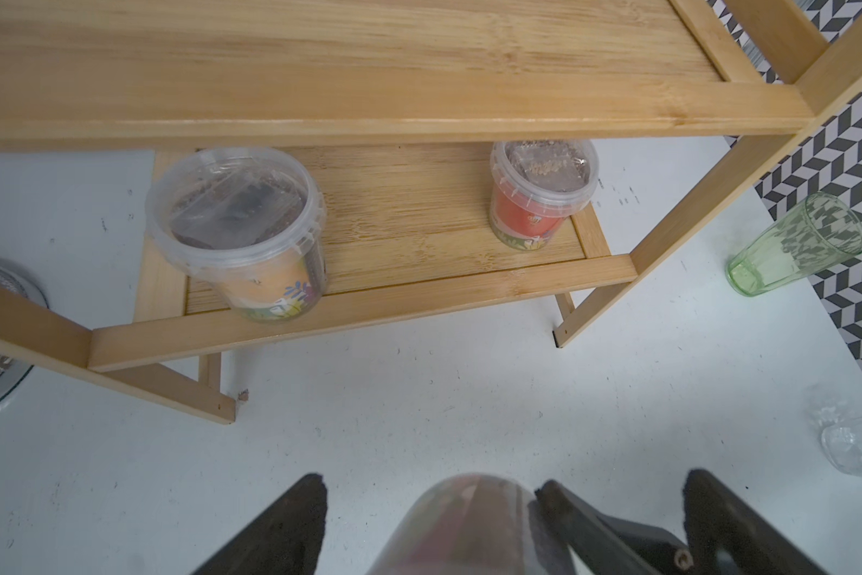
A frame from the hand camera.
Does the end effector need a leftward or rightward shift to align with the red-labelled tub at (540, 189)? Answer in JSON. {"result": "right"}
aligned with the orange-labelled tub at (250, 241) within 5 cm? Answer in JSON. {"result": false}
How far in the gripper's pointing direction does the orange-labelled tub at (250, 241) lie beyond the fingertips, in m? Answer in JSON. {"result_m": 0.088}
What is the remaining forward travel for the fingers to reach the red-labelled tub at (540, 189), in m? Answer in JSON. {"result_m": 0.157}
